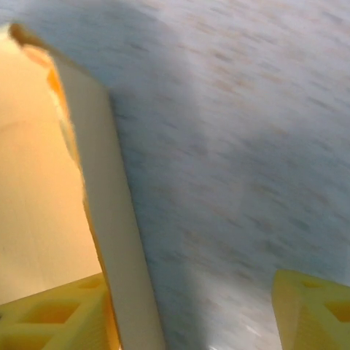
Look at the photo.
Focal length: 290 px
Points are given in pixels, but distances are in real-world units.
(1) Distance from the point at (x=334, y=257) to the point at (x=76, y=251)?
Solution: Approximately 3.9 in
(2) Is the box wall at (x=117, y=241) nearer than 1.7 in to the camera or not?
Solution: No
(3) If you stretched a string from the point at (x=165, y=106) straight to the box wall at (x=117, y=241), how long would it be?
Solution: Approximately 2.1 in
(4) The point at (x=76, y=251) — depth?
Solution: Approximately 4.8 in
(5) What's the z-distance of the point at (x=308, y=190) from the camera?
Solution: Approximately 3.7 in
(6) What's the camera's distance to the point at (x=330, y=319)?
Solution: Approximately 2.3 in
